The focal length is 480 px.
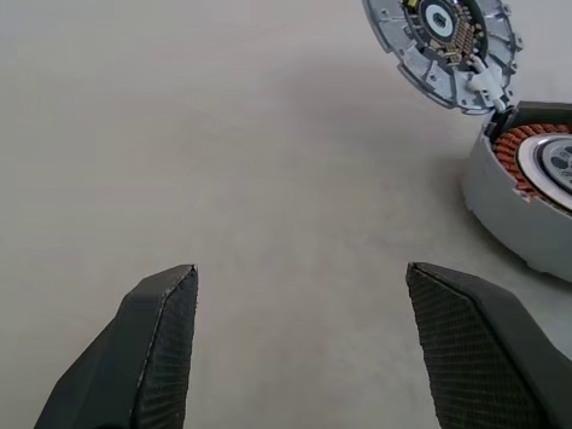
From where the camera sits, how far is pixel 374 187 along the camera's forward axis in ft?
0.682

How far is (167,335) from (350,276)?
104mm

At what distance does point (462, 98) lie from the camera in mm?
200

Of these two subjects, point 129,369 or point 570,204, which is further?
point 570,204

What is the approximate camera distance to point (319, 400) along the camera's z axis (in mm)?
133

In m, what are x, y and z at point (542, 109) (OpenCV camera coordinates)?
(0.114, -0.047, 0.222)

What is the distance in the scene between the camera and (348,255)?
17.6 centimetres

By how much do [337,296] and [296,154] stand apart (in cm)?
7.9

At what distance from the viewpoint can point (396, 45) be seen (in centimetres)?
18.9

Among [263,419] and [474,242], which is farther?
[474,242]

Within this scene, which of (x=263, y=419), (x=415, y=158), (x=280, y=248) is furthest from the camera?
(x=415, y=158)

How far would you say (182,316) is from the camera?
0.289 ft

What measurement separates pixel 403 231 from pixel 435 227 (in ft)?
0.047

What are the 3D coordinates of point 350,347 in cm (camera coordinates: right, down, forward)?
(2.0, 4.1, 14.7)

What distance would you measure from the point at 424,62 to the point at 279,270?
103 millimetres

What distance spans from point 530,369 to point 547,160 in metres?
0.157

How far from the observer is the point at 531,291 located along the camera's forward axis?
6.99 inches

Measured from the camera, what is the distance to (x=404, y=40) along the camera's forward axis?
194 mm

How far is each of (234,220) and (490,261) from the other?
9.8 cm

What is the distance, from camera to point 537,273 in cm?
18.5

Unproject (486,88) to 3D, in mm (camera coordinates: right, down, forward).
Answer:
(84, -53, 210)

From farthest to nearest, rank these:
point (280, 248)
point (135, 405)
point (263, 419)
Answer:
point (280, 248), point (263, 419), point (135, 405)

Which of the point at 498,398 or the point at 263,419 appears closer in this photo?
the point at 498,398
